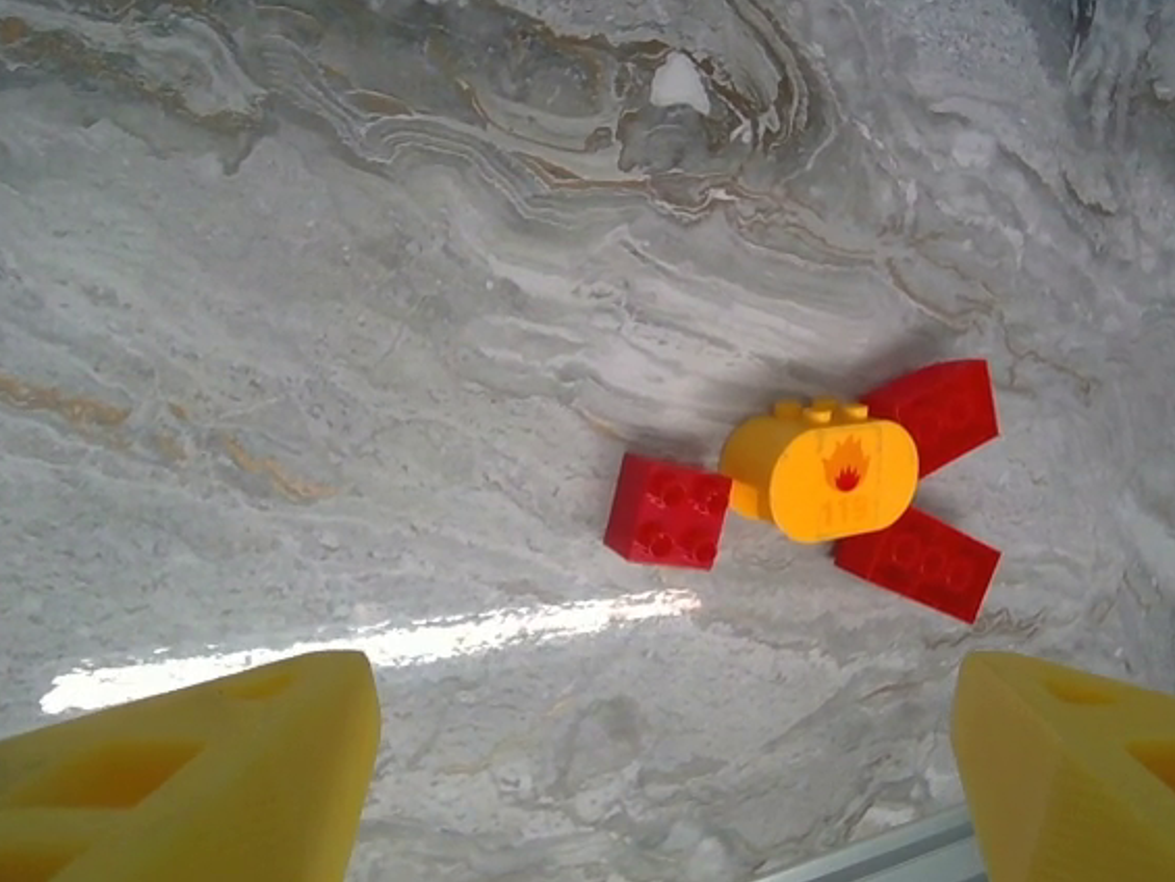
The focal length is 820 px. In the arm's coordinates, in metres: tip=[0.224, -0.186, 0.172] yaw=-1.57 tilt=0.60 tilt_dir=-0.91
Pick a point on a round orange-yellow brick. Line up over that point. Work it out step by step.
Round orange-yellow brick: pixel (820, 473)
Going straight down, the gripper lands at: (400, 466)
Gap right in the picture ≈ 0.127 m
Gap up in the picture ≈ -0.008 m
Picture right, in the arm's axes = (cos(yaw), sin(yaw)) = (cos(-1.57), sin(-1.57)) = (0.001, -1.000)
Picture up, in the arm's axes = (-sin(yaw), cos(yaw)) = (1.000, 0.001)
Move = gap right × picture right + gap up × picture up = 0.127 × (0.001, -1.000) + (-0.008) × (1.000, 0.001) = (-0.008, -0.127) m
Target = tip + move = (0.224, -0.186) + (-0.008, -0.127) = (0.216, -0.313) m
Length of the move = √((-0.008)² + (-0.127)²) = 0.127 m
Lined up before moving (within 0.02 m)? 0.127 ≥ 0.02, so no
